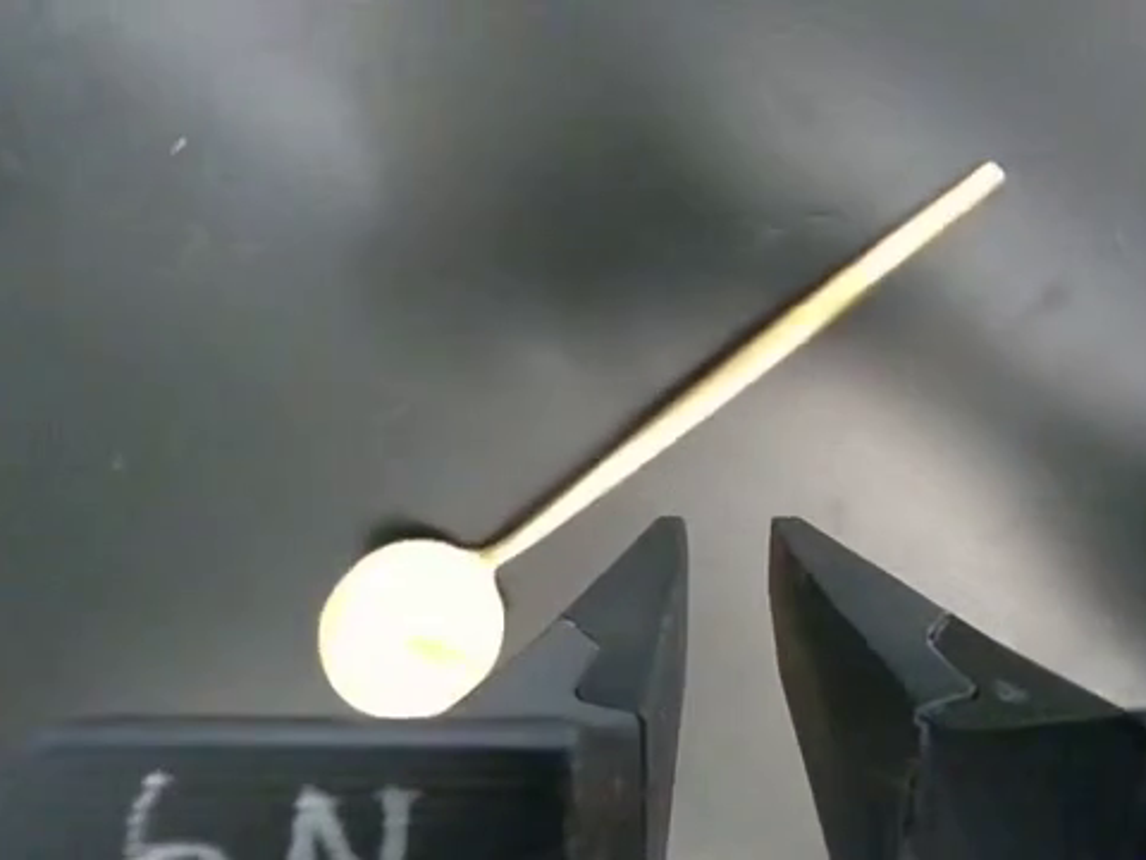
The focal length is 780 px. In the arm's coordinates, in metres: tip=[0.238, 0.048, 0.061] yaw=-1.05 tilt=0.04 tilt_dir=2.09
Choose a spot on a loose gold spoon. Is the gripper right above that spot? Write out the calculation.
Loose gold spoon: at (626, 455)
Spot straight below the gripper: (733, 390)
Offset right in the image ≈ -0.026 m
Offset up in the image ≈ -0.016 m
Image right, in the arm's axes = (cos(yaw), sin(yaw)) = (cos(-1.05), sin(-1.05)) = (0.498, -0.867)
Image up, in the arm's axes = (-sin(yaw), cos(yaw)) = (0.867, 0.498)
Move = offset right × image right + offset up × image up = -0.026 × (0.498, -0.867) + (-0.016) × (0.867, 0.498) = (-0.027, 0.015) m
Goal = tip + move = (0.238, 0.048) + (-0.027, 0.015) = (0.211, 0.063) m
Length of the move = √((-0.027)² + 0.015²) = 0.031 m
Lined up (within 0.02 m)? 0.031 ≥ 0.02, so no
